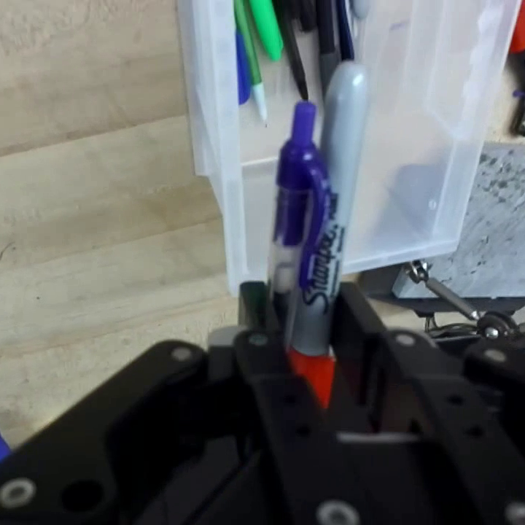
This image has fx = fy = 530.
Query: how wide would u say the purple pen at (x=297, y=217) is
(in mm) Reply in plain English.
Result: In reality, the purple pen at (x=297, y=217) is 13 millimetres wide.
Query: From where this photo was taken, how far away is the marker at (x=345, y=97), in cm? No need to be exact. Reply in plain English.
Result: The depth of the marker at (x=345, y=97) is 13 centimetres.
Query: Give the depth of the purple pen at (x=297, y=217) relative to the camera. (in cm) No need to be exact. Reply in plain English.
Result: From the viewpoint of this photo, the purple pen at (x=297, y=217) is 14 centimetres away.
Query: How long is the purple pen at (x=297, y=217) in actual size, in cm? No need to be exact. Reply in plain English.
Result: The overall length of the purple pen at (x=297, y=217) works out to 5 centimetres.
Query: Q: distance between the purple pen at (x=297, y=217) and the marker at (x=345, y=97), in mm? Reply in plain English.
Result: The Euclidean distance from the purple pen at (x=297, y=217) to the marker at (x=345, y=97) measures 33 millimetres.
